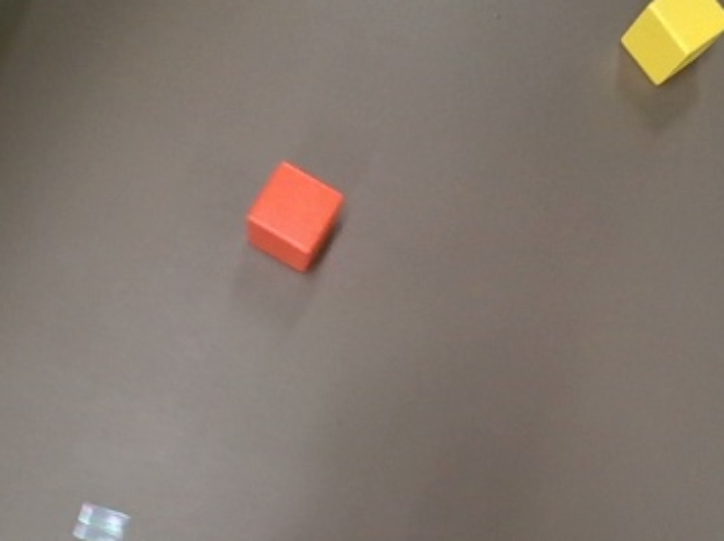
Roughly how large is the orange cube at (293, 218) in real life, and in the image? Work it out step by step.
Real size ≈ 6.1 cm
Edge pixels: (272, 256), (315, 179)
Size in the image = √((315 - 272)² + (256 - 179)²) = 88 px
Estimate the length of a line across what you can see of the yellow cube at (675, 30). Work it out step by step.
Real size ≈ 5.2 cm
Edge pixels: (653, 2), (696, 57)
Size in the image = √((696 - 653)² + (57 - 2)²) = 70 px
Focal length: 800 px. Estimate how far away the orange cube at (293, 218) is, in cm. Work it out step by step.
Distance = focal length × real size / size in the image = 800 × 6.1 / 88 = 55.5 cm
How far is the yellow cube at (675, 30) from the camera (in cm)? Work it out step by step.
Distance = focal length × real size / size in the image = 800 × 5.2 / 70 = 59.4 cm
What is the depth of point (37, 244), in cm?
56.1
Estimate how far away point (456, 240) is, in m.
0.597
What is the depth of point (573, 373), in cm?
59.2
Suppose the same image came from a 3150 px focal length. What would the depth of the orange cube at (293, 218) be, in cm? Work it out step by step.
Distance = focal length × real size / size in the image = 3150 × 6.1 / 88 = 218.4 cm
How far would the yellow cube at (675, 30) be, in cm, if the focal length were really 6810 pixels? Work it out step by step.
Distance = focal length × real size / size in the image = 6810 × 5.2 / 70 = 505.9 cm
